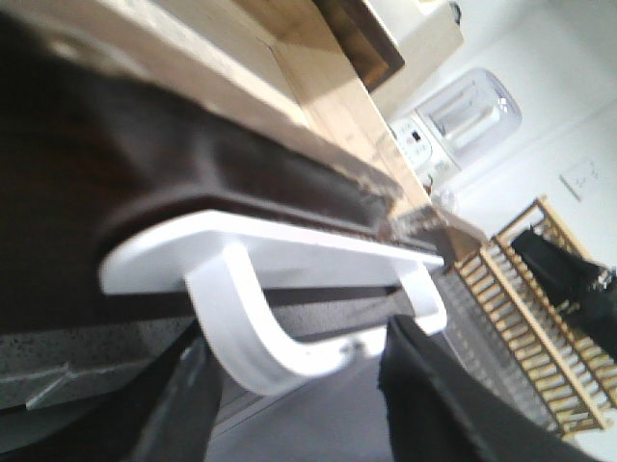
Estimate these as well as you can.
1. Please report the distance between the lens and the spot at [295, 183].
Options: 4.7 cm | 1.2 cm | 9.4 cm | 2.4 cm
9.4 cm
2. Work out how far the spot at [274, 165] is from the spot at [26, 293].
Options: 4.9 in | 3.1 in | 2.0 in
2.0 in
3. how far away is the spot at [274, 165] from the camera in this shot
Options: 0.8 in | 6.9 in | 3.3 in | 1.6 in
3.3 in
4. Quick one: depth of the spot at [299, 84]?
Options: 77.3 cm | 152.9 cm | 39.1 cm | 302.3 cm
39.1 cm
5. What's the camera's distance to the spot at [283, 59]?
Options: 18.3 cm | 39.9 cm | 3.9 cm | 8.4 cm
39.9 cm
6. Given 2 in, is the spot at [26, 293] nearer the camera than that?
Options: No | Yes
No
